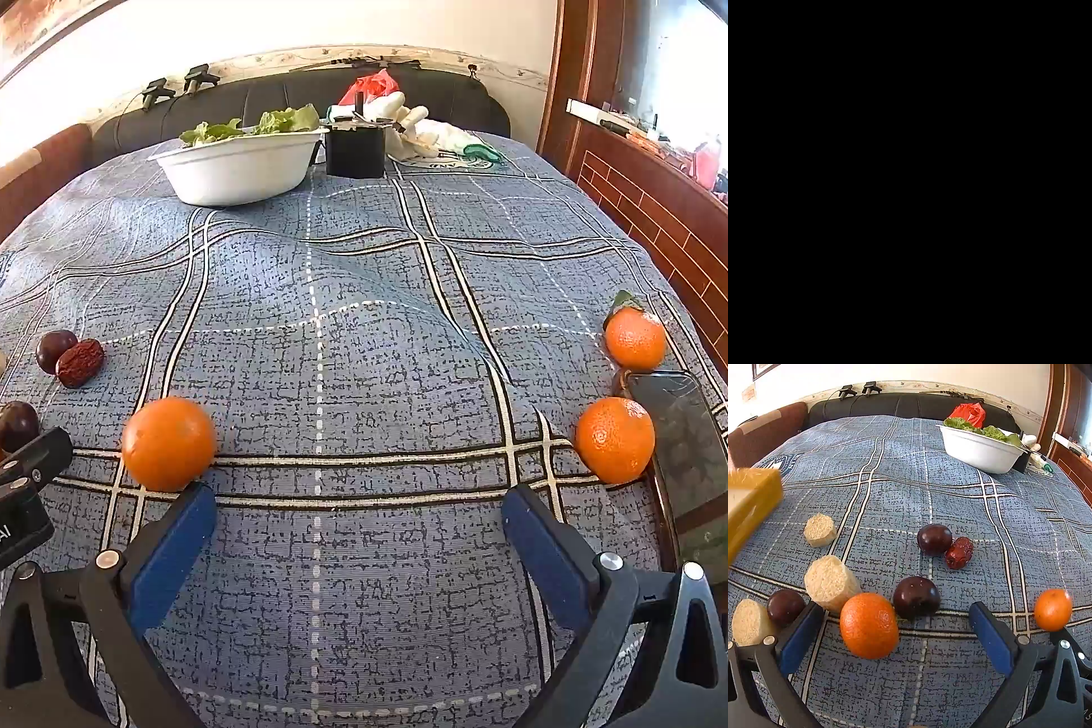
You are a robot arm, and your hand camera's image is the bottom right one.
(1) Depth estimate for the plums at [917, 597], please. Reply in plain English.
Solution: The depth of the plums at [917, 597] is 10 cm.
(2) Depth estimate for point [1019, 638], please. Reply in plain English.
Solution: The depth of point [1019, 638] is 6 cm.
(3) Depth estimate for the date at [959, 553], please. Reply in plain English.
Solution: The depth of the date at [959, 553] is 12 cm.
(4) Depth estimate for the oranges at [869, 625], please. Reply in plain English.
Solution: The depth of the oranges at [869, 625] is 7 cm.
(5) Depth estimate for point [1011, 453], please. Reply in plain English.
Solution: The depth of point [1011, 453] is 18 cm.
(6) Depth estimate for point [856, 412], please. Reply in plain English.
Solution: The depth of point [856, 412] is 103 cm.
